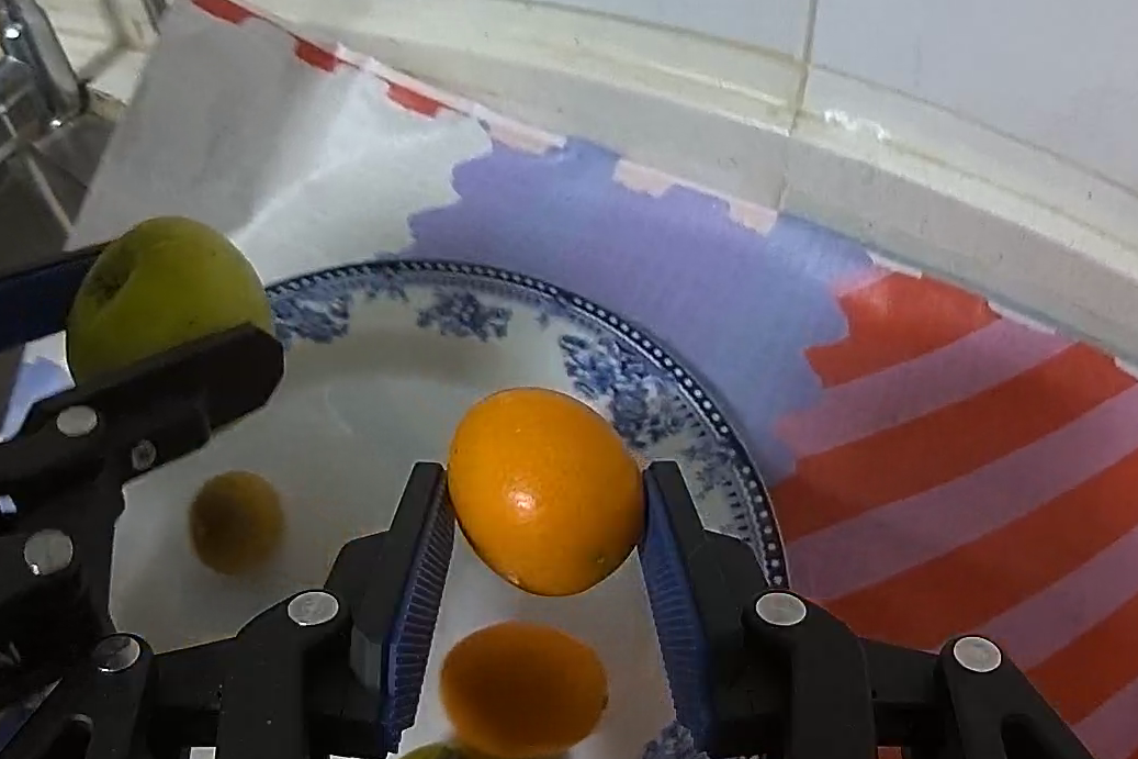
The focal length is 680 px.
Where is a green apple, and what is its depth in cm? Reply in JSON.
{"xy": [165, 283], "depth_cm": 12.3}
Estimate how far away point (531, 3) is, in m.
0.244
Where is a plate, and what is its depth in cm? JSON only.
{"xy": [391, 348], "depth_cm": 20.7}
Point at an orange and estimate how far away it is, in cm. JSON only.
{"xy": [543, 482], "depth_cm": 10.4}
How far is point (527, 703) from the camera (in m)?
0.119
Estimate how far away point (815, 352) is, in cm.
19.8
